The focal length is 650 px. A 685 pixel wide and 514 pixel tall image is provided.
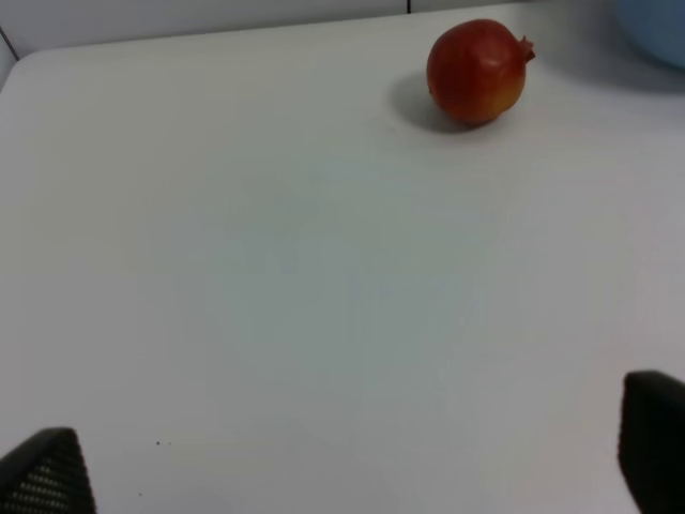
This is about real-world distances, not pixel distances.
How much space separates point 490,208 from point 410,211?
0.059 meters

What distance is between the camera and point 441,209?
0.482 meters

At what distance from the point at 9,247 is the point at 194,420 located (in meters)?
0.214

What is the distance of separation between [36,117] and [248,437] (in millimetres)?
382

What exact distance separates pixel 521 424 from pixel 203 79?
42.4 centimetres

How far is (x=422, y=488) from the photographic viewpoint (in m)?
0.349

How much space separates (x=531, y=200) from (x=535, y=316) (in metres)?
0.106

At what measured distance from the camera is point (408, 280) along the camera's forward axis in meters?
0.441

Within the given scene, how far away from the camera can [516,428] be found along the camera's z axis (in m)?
0.368

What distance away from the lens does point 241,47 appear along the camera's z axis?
64.1cm

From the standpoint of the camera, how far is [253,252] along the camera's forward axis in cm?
46.5

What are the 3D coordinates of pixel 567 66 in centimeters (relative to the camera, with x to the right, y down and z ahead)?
(19.7, -17.4, 58.8)

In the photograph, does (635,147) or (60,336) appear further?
(635,147)

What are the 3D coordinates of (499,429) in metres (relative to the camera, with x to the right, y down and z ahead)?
(0.085, 0.095, 0.368)

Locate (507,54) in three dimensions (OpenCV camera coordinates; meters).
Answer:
(0.121, -0.157, 0.496)

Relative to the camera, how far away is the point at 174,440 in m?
0.375

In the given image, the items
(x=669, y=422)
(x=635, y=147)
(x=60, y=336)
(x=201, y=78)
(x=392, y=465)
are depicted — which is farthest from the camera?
(x=201, y=78)

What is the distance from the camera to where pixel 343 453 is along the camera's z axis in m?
0.364

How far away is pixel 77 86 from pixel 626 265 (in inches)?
19.75

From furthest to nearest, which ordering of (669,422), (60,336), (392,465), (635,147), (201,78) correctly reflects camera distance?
(201,78)
(635,147)
(60,336)
(392,465)
(669,422)

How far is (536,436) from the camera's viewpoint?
364 millimetres

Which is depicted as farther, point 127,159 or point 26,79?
point 26,79

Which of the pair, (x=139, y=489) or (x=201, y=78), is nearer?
(x=139, y=489)
